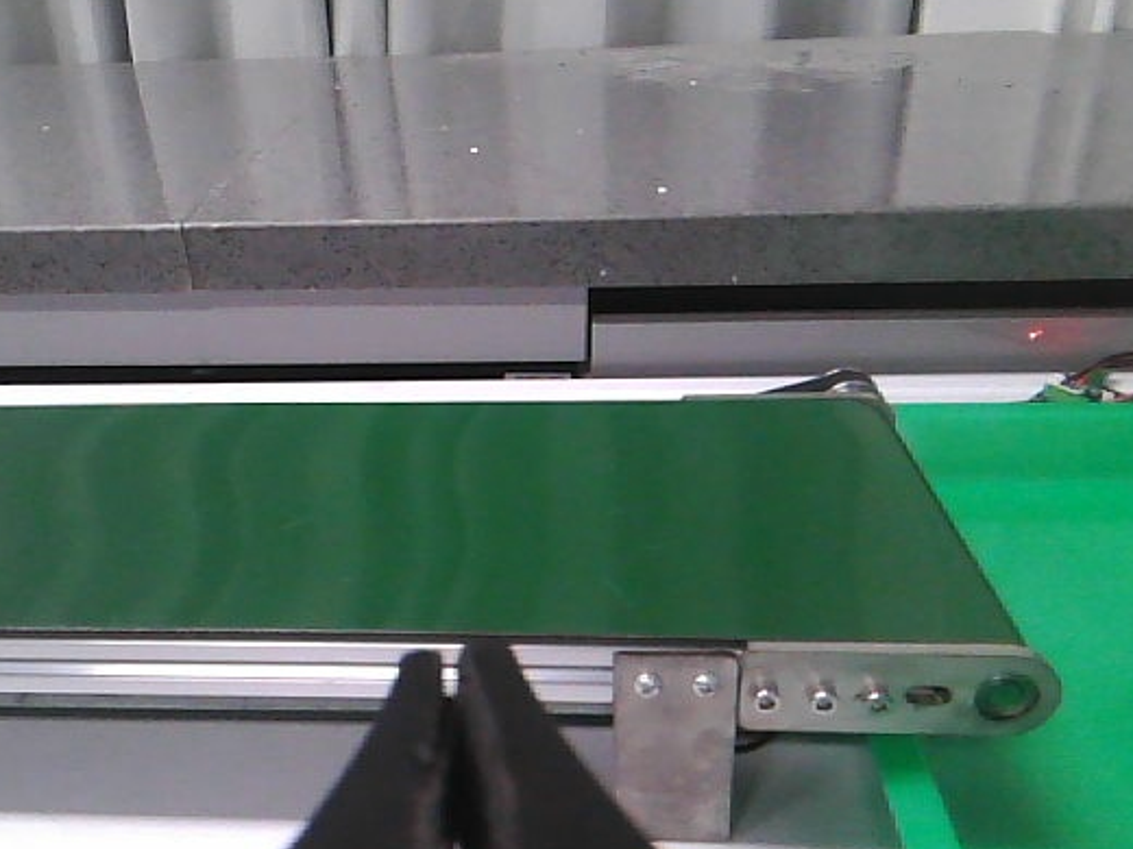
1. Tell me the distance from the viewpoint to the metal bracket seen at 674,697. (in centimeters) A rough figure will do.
30 centimeters from the camera.
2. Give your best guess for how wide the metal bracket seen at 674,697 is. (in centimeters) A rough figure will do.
Best guess: 3 centimeters.
